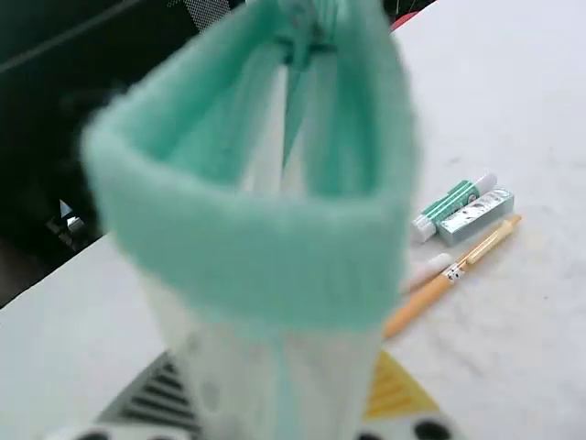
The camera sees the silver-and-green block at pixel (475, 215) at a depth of 31.6 cm.
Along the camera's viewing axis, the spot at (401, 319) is 29.1 cm out.
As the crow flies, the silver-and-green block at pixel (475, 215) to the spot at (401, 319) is 9.9 cm.
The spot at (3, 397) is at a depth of 38.1 cm.
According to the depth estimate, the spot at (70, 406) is 34.6 cm from the camera.
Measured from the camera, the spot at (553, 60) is 43.1 cm away.
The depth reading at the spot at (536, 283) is 27.8 cm.
